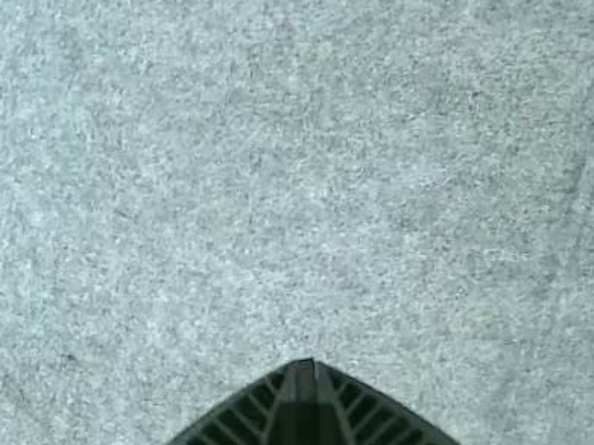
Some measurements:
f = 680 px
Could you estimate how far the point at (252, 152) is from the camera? 345mm
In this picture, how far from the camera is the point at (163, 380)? 350mm
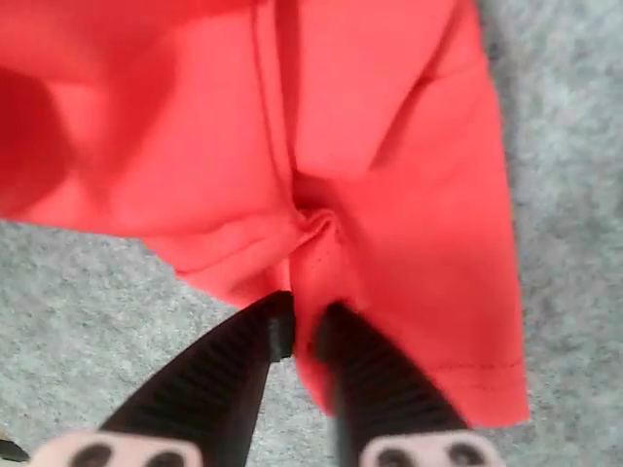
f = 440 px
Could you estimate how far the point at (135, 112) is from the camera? 103mm
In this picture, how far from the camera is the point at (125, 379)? 168mm
